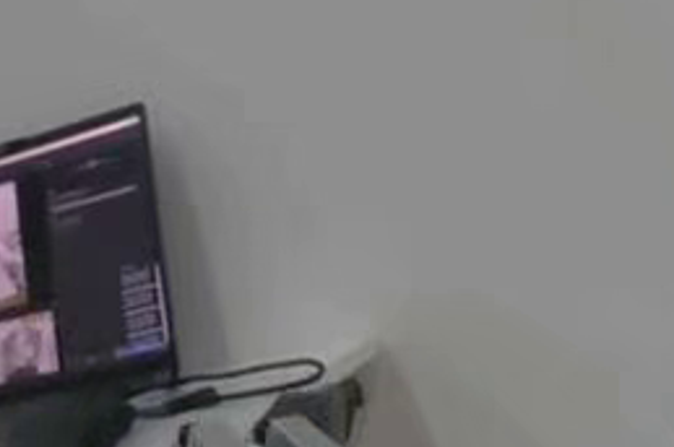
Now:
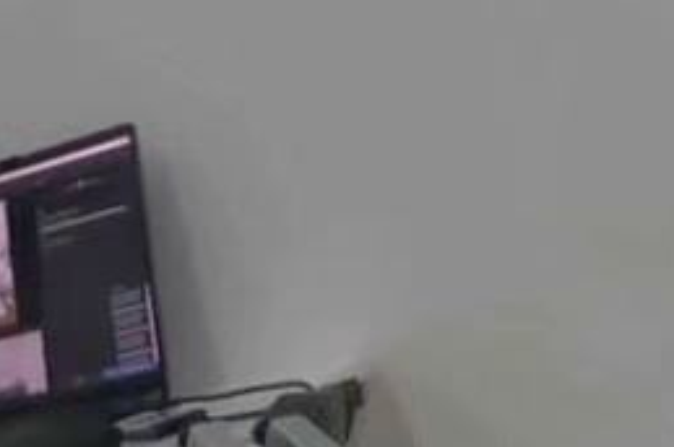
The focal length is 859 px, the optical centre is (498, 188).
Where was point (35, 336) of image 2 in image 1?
[45, 316]
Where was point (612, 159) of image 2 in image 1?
[622, 138]
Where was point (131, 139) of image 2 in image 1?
[140, 118]
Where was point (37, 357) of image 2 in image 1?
[48, 337]
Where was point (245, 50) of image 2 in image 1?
[253, 30]
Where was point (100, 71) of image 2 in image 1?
[108, 51]
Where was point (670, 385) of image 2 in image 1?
out of view
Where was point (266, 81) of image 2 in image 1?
[274, 61]
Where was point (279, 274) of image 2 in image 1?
[288, 253]
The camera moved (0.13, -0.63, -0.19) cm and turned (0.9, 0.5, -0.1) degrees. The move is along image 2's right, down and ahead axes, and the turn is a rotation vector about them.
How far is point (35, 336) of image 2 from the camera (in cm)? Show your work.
Match in image 1: (45, 316)
Lens distortion: small
Without the rotation = (45, 316) rotated by (-0.9, -0.5, 0.1) degrees = (34, 330)
Shift in y = 330 - 336 = -6 px, too small to triangulate
Estimated depth: about 80.7 cm
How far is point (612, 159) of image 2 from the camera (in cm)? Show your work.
Match in image 1: (622, 138)
Lens distortion: small
Without the rotation = (622, 138) rotated by (-0.9, -0.5, 0.1) degrees = (614, 152)
Shift in y = 152 - 159 = -7 px, too small to triangulate
Estimated depth: about 72.2 cm
